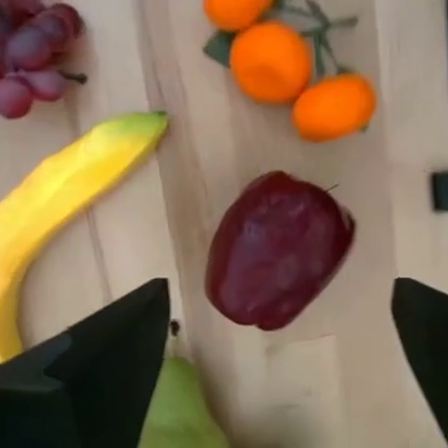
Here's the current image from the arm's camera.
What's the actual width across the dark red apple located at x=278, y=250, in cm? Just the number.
6.2
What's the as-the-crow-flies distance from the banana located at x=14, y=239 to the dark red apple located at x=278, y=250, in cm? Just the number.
13.6
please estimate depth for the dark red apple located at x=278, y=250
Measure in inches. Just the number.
7.5
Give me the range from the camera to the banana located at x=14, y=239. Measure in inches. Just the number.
8.1
